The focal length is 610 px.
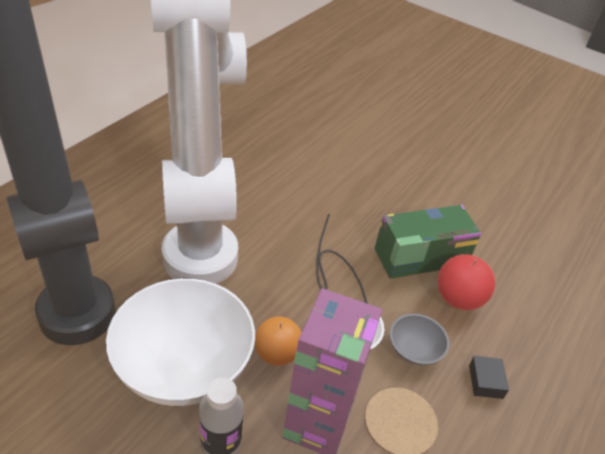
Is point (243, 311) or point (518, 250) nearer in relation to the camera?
point (243, 311)

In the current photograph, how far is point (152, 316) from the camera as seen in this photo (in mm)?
793

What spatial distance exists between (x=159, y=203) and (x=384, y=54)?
27.64 inches

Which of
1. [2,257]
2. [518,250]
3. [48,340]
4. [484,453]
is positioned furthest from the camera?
[518,250]

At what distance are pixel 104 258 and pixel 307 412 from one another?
40.3 cm

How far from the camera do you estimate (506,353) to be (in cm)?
84.2

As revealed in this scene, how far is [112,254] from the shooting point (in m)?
0.896

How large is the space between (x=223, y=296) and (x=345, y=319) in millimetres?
238

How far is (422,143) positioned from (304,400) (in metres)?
0.672

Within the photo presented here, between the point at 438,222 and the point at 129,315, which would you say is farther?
the point at 438,222

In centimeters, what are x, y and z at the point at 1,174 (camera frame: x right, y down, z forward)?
(-104.3, -18.2, 211.5)

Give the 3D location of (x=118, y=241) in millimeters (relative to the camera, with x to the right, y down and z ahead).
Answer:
(-276, 22, 916)

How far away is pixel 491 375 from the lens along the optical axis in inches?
30.98

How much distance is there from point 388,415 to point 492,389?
13.9 centimetres

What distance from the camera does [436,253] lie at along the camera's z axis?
0.906 m

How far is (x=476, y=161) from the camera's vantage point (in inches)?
45.39

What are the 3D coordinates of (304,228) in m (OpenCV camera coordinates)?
(0.004, 0.002, 0.977)

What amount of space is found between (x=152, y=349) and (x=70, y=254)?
0.167 meters

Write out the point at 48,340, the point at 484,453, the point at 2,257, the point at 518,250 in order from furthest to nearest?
the point at 518,250 → the point at 2,257 → the point at 48,340 → the point at 484,453

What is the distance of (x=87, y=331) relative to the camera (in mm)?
768

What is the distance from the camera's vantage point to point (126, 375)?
72.2cm

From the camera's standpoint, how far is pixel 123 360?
73.8 cm
